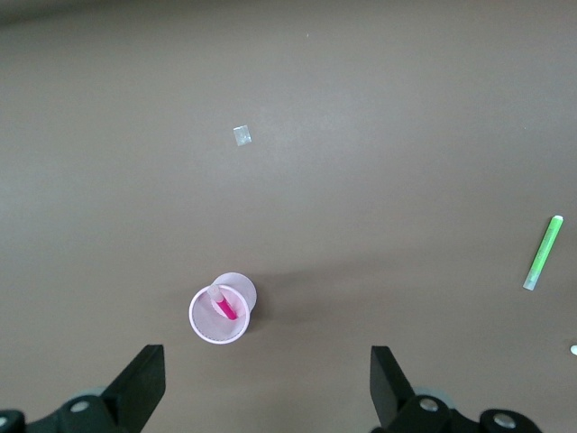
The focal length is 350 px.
(1) Need depth of the point at [7, 195] from the camera. In metres, please.
Solution: 0.614 m
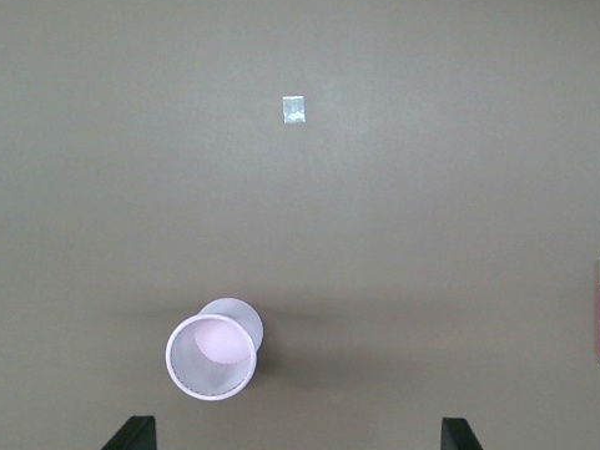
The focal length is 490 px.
(2) Need depth of the point at [477, 142] from the camera. In metres, please.
Solution: 0.559 m
